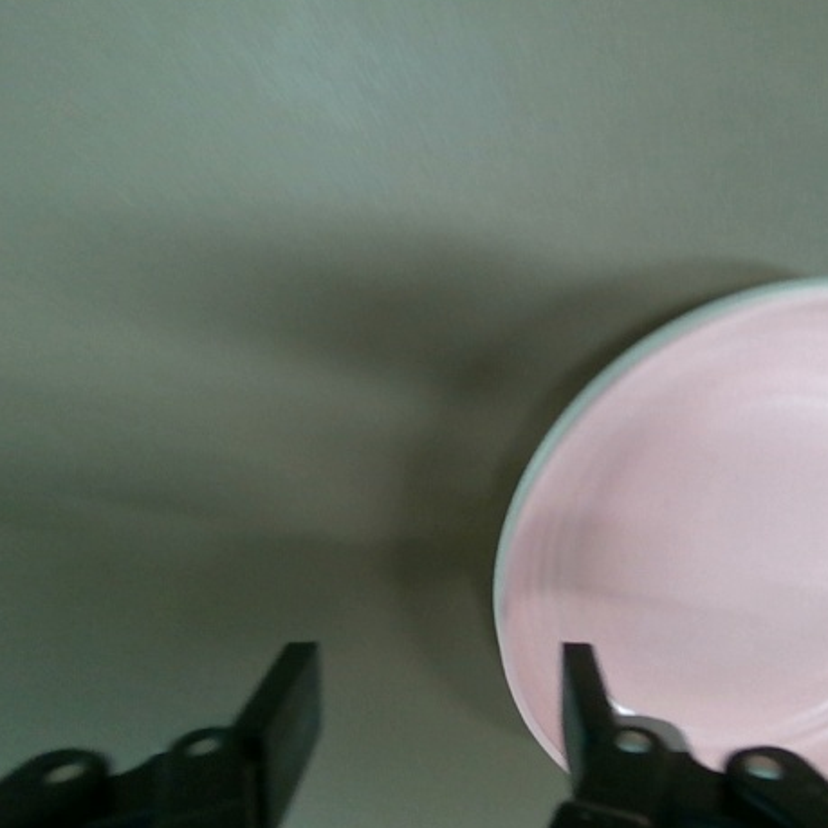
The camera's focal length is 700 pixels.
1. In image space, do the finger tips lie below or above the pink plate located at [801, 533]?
Below.
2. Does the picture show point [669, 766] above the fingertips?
No.
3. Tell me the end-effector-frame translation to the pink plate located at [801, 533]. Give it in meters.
0.124 meters right, 0.012 meters up, 0.086 meters forward.
